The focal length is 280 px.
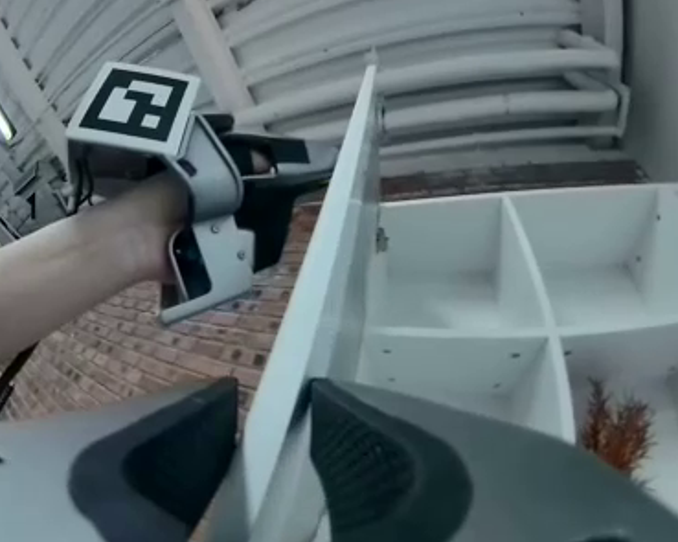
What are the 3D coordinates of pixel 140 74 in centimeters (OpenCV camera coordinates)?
(-11.0, -11.3, 10.9)

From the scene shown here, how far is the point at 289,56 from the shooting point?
1160mm

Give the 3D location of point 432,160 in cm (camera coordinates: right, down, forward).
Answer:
(43.5, -48.2, 119.6)

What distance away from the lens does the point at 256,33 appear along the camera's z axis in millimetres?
1077

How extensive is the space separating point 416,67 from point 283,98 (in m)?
0.546

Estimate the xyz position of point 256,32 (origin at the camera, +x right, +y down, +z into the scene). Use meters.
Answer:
(-0.367, -1.217, 1.068)

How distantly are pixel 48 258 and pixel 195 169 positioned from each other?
101 millimetres

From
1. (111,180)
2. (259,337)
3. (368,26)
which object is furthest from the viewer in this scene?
(368,26)

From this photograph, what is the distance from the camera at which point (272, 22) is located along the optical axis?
103.4cm

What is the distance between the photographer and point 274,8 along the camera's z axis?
97.7 centimetres

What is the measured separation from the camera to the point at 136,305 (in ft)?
3.434

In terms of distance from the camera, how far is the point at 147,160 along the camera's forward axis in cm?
12.9

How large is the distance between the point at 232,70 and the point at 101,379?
1623mm

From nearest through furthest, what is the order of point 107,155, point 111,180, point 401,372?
point 107,155 < point 111,180 < point 401,372

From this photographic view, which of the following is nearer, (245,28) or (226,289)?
(226,289)

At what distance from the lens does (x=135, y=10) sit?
0.907 metres

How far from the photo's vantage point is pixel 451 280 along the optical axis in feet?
2.393

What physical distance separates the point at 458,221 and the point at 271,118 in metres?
0.910

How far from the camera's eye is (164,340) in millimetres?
886

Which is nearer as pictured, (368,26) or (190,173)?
(190,173)

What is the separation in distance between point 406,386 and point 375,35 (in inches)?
55.25

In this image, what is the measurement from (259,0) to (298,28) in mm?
245
